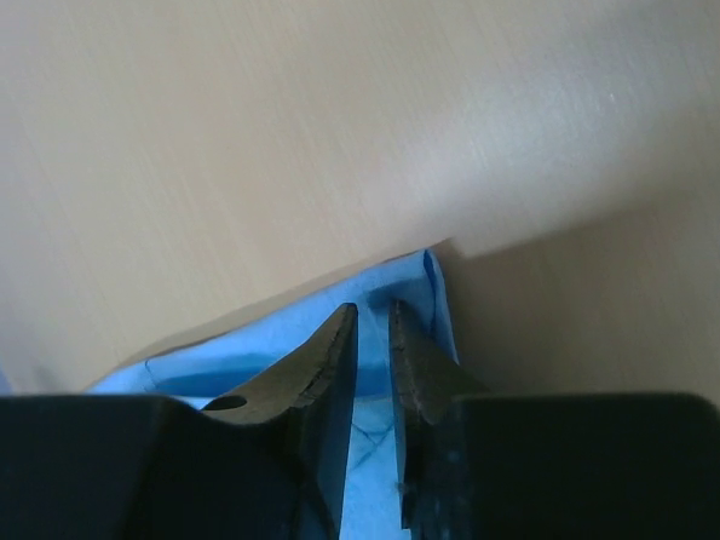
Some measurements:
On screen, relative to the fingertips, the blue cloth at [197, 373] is lower.
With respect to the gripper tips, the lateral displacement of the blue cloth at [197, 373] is 8.2 centimeters to the left.
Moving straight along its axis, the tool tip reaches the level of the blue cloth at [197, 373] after 1.6 centimeters.
